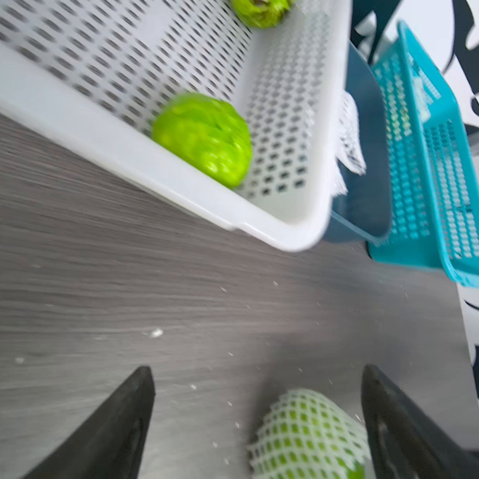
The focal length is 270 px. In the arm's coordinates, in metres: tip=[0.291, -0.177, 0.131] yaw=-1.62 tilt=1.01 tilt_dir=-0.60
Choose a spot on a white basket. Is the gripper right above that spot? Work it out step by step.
White basket: pixel (78, 67)
Where the gripper would land: (142, 358)
Error right in the image ≈ -0.071 m
Error up in the image ≈ 0.179 m
Image right, in the arm's axes = (cos(yaw), sin(yaw)) = (cos(-1.62), sin(-1.62)) = (-0.049, -0.999)
Image up, in the arm's axes = (-sin(yaw), cos(yaw)) = (0.999, -0.049)
Move = error right × image right + error up × image up = -0.071 × (-0.049, -0.999) + 0.179 × (0.999, -0.049) = (0.182, 0.062) m
New position = tip + move = (0.291, -0.177) + (0.182, 0.062) = (0.473, -0.115) m
Distance to move = √(0.182² + 0.062²) = 0.192 m
Lined up (within 0.02 m)? 0.192 ≥ 0.02, so no
